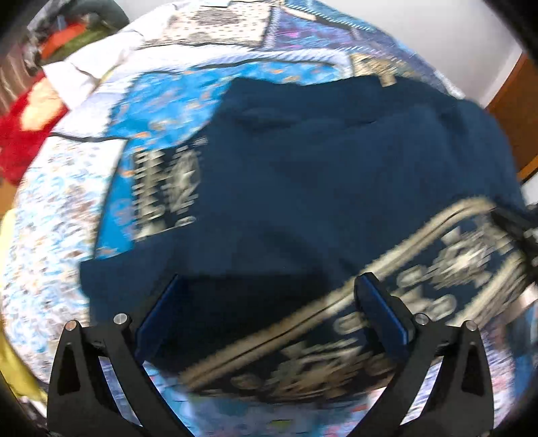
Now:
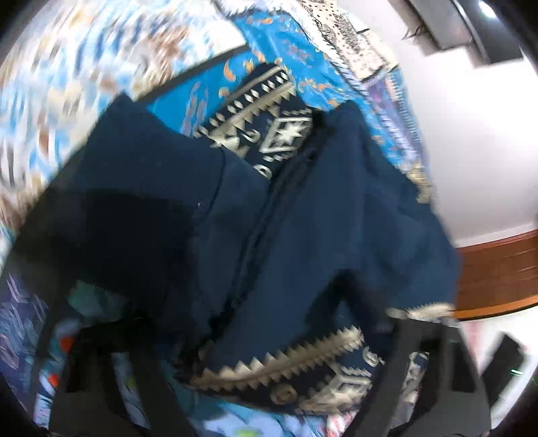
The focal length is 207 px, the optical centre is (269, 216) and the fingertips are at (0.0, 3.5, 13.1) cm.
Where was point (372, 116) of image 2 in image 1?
[267, 68]
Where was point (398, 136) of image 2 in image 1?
[313, 55]
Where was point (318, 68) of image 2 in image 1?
[192, 86]
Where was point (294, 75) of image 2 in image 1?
[174, 117]
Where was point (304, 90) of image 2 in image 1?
[189, 117]
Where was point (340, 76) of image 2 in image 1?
[218, 68]
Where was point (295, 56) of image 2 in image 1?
[164, 104]
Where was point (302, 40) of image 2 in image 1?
[162, 85]
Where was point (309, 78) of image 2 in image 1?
[189, 103]
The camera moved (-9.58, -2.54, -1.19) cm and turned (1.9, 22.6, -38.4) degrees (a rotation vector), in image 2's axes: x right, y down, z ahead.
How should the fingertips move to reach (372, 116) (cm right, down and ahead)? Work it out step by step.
Match in image 1: (267, 68)
Lens distortion: large, but it mostly cancels out here
Corrected for the turn = (267, 68) rotated by (-1.9, -22.6, 38.4) degrees = (280, 83)
Parallax in x = 280 - 372 = -92 px
Pixels from centre = 280 - 269 = 11 px
Depth = (focal length * move right - pixels from centre * move ahead) / parallax = (207 * (-9.58) - 11 * (-1.19)) / (-92) = (-1983.06 - (-13.09)) / (-92) = -1969.97 / (-92) = 21.4 cm
Right of the camera ~ 13.0 cm
Down from the camera ~ -12.6 cm
Offset = (right, down, depth) - fingertips = (13.0, -12.6, 21.4) - (0.0, 3.5, 13.1) = (13.0, -16.1, 8.3) cm
Is that point where the fingertips would close? no
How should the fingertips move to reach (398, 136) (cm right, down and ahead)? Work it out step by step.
Match in image 1: (313, 55)
Lens distortion: large, but it mostly cancels out here
Corrected for the turn = (313, 55) rotated by (-1.9, -22.6, 38.4) degrees = (315, 109)
Parallax in x = 315 - 398 = -83 px
Pixels from centre = 315 - 269 = 46 px
Depth = (focal length * move right - pixels from centre * move ahead) / parallax = (207 * (-9.58) - 46 * (-1.19)) / (-83) = (-1983.06 - (-54.74)) / (-83) = -1928.32 / (-83) = 23.2 cm
Right of the camera ~ 17.9 cm
Down from the camera ~ -11.2 cm
Offset = (right, down, depth) - fingertips = (17.9, -11.2, 23.2) - (0.0, 3.5, 13.1) = (17.9, -14.7, 10.1) cm
Is that point where the fingertips would close? no
